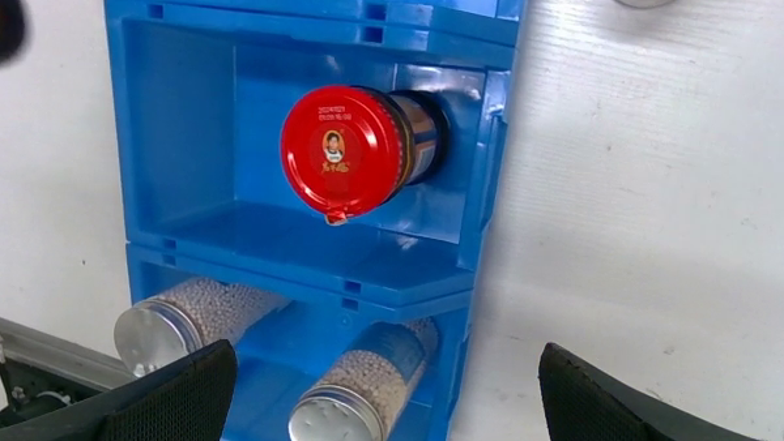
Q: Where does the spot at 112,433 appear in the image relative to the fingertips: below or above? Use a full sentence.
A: In the image, the spot at 112,433 is below the fingertips.
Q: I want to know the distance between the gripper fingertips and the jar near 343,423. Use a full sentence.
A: Measured at the fingertips, my distance to the jar near 343,423 is 16.1cm.
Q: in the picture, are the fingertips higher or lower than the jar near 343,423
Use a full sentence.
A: In the picture, the fingertips appear higher than the jar near 343,423.
